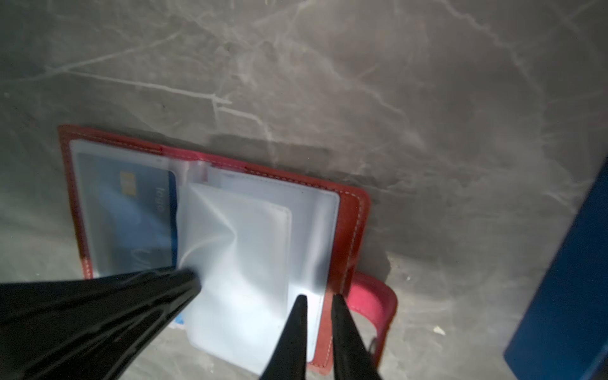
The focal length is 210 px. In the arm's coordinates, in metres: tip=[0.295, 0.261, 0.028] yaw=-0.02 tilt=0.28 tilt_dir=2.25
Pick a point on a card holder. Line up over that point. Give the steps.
Card holder: at (350, 230)
Going straight down, the gripper lands at: (318, 288)
Error right in the image ~ 0.014 m
Error up in the image ~ 0.029 m
Image right, in the arm's axes = (cos(yaw), sin(yaw)) = (cos(-0.02), sin(-0.02)) = (1.000, -0.020)
Image up, in the arm's axes = (-sin(yaw), cos(yaw)) = (0.020, 1.000)
Move = error right * image right + error up * image up = 0.014 * (1.000, -0.020) + 0.029 * (0.020, 1.000) = (0.015, 0.029) m
New position = tip + move = (0.295, 0.261) + (0.015, 0.029) = (0.310, 0.290) m
Length of the move = sqrt(0.015**2 + 0.029**2) = 0.033 m
Lined up before the move (within 0.02 m)? 0.033 >= 0.02, so no
